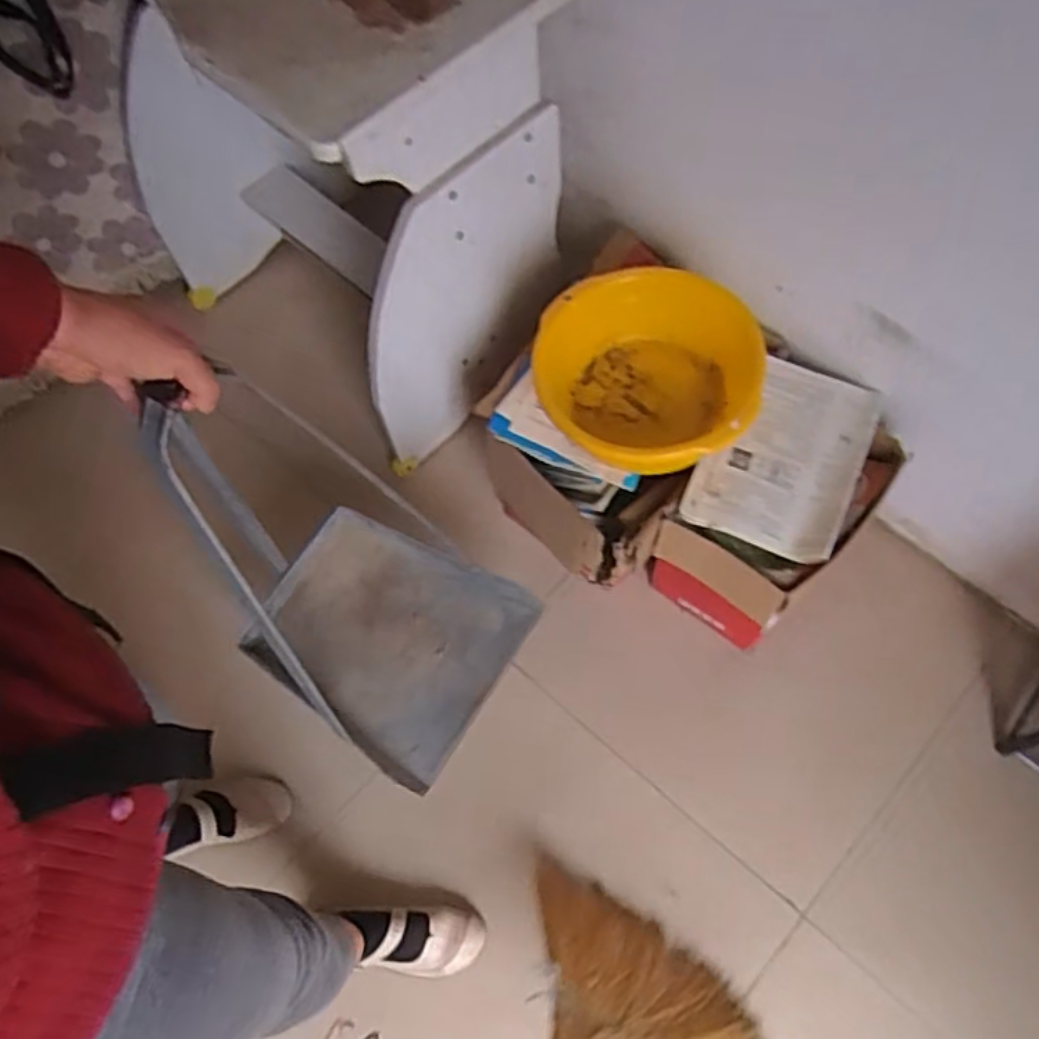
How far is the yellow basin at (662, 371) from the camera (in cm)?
111.4
